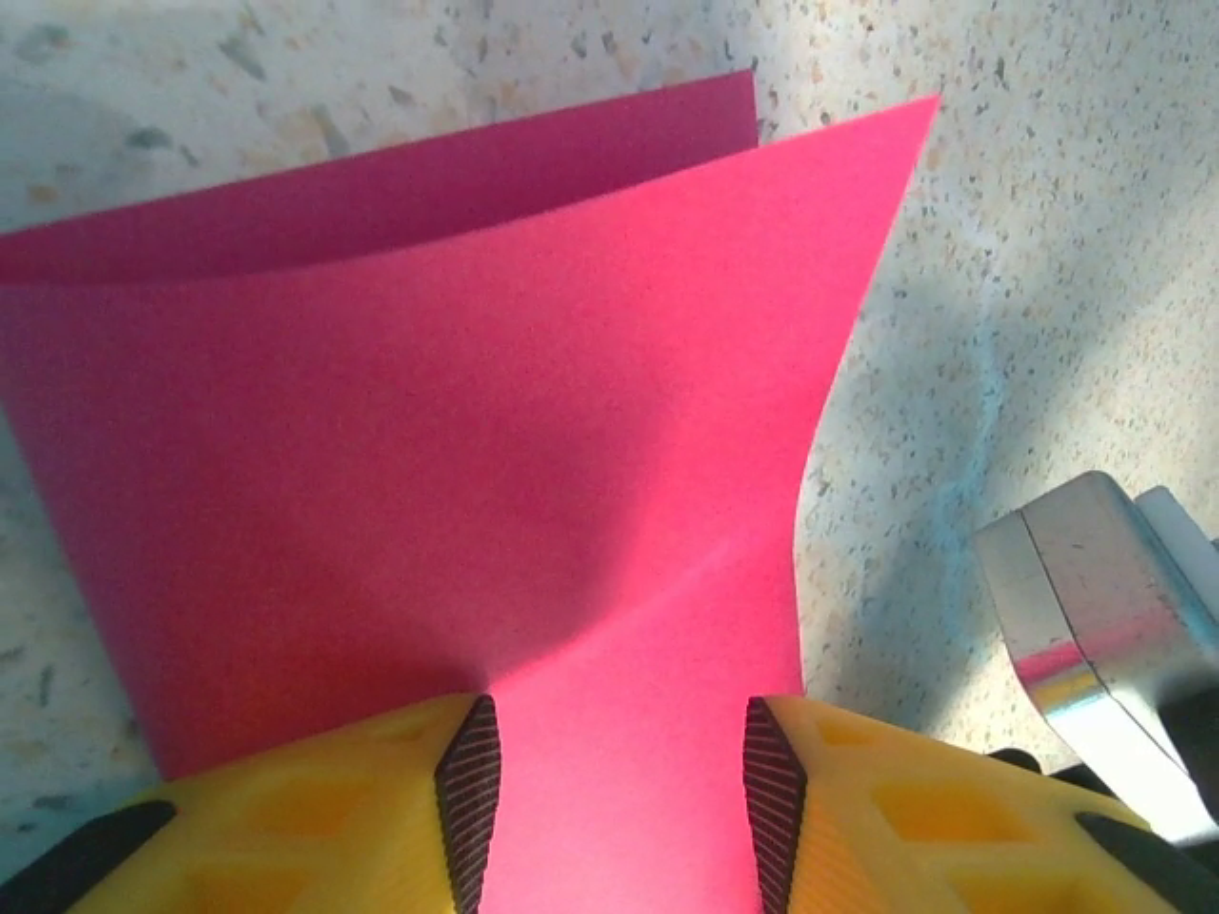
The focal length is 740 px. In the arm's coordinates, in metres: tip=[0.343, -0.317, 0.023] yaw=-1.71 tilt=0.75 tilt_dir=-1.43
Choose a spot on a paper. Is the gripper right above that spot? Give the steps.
Paper: at (492, 457)
Where the gripper would land: (559, 685)
Offset right in the image ≈ -0.010 m
Offset up in the image ≈ 0.036 m
Image right, in the arm's axes = (cos(yaw), sin(yaw)) = (cos(-1.71), sin(-1.71)) = (-0.139, -0.990)
Image up, in the arm's axes = (-sin(yaw), cos(yaw)) = (0.990, -0.139)
Move = offset right × image right + offset up × image up = -0.010 × (-0.139, -0.990) + 0.036 × (0.990, -0.139) = (0.037, 0.005) m
New position = tip + move = (0.343, -0.317) + (0.037, 0.005) = (0.380, -0.312) m
Distance to move = √(0.037² + 0.005²) = 0.037 m
Lined up (within 0.02 m)? 0.037 ≥ 0.02, so no
